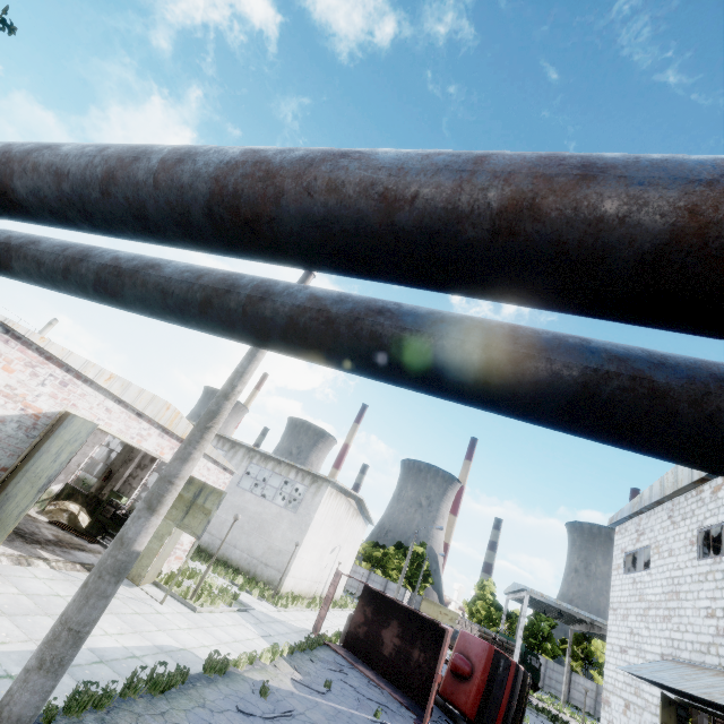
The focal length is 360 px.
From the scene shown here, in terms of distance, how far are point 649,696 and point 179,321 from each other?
64.9 feet

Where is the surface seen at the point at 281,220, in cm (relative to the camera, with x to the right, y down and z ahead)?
(-37, -65, 166)

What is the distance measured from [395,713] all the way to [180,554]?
34.7ft

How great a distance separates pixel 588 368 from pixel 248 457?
1198 inches

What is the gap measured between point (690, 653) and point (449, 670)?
947 cm

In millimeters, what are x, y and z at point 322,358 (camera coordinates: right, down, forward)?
(-280, -28, 2600)

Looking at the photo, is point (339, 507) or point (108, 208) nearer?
point (108, 208)

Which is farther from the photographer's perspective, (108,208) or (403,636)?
(403,636)

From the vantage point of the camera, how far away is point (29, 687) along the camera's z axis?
14.9 ft

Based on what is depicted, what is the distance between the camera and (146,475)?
741 inches

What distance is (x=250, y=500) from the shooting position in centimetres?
2739

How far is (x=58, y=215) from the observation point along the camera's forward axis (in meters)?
2.43

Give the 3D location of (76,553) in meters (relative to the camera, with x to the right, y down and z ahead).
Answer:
(-10.17, 6.82, 12.88)

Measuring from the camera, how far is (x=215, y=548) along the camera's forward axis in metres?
25.9

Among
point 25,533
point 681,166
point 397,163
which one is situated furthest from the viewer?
point 25,533

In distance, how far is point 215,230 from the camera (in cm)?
187

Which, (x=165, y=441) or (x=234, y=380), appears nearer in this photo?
(x=234, y=380)

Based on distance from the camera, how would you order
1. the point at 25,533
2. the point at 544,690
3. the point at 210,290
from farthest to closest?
the point at 544,690 → the point at 25,533 → the point at 210,290

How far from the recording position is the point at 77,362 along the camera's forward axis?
1019 cm

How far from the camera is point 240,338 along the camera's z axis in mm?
2914

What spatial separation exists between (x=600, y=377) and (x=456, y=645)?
20477mm

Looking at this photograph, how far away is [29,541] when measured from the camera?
11.9 meters

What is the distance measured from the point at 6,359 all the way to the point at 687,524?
22.2 meters
